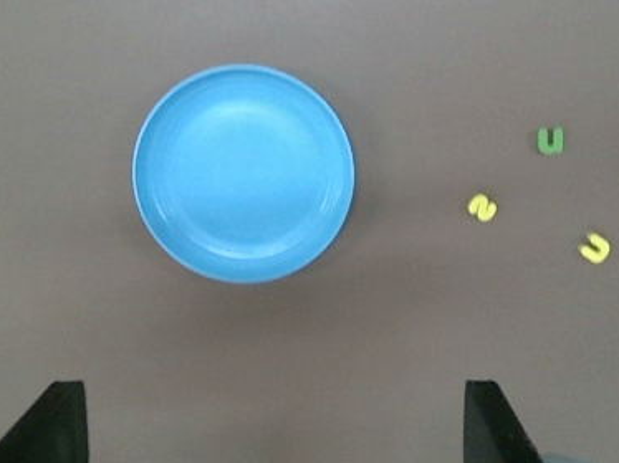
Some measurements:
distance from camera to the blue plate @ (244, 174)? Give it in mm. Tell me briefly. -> The camera is separated from the blue plate @ (244, 174) by 594 millimetres.
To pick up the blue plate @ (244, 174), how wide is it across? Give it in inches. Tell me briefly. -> The physical width of the blue plate @ (244, 174) comes out to 7.8 inches.
